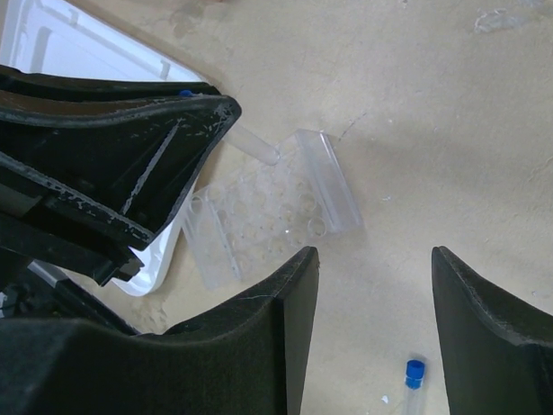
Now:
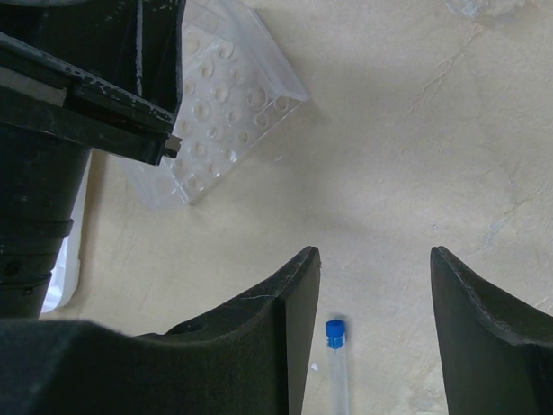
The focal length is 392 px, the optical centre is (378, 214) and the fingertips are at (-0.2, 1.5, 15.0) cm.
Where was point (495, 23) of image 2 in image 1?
out of view
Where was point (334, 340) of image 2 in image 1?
[414, 380]
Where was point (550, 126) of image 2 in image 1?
out of view
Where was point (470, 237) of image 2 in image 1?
out of view
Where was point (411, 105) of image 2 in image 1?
[531, 174]
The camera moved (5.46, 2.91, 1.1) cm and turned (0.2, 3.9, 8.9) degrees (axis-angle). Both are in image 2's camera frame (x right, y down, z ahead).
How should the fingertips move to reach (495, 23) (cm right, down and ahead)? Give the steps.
In image 1: out of view, so can't triangulate
Depth ≈ 22.0 cm
Right of the camera = (x - centre x) * depth / focal length = (495 - 378) * 22.0 / 392 = 6.6 cm
Down from the camera = (y - centre y) * depth / focal length = (23 - 214) * 22.0 / 392 = -10.7 cm
From the fingertips = (right, down, depth) - fingertips = (6.6, -10.7, 22.0) - (-0.2, 1.5, 15.0) = (6.8, -12.2, 7.0) cm
Between the fingers? no
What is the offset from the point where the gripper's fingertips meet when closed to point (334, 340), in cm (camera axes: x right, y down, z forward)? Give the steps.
In image 1: (414, 380)
Lens distortion: small
Without the rotation = (414, 380) rotated by (-0.2, -3.9, -8.9) degrees = (413, 375)
Shift in x = 413 - 334 = 79 px
Pixels from centre = 413 - 378 = 35 px
Depth = (focal length * move right - pixels from centre * move ahead) / shift = (392 * 5.46 - 35 * 1.1) / 79 = (2140.32 - 38.5) / 79 = 2101.82 / 79 = 26.6 cm
Right of the camera = (x - centre x) * depth / focal length = (334 - 378) * 26.6 / 392 = -3.0 cm
Down from the camera = (y - centre y) * depth / focal length = (340 - 214) * 26.6 / 392 = 8.6 cm
From the fingertips = (right, down, depth) - fingertips = (-3.0, 8.6, 26.6) - (-0.2, 1.5, 15.0) = (-2.8, 7.1, 11.6) cm
Between the fingers? no
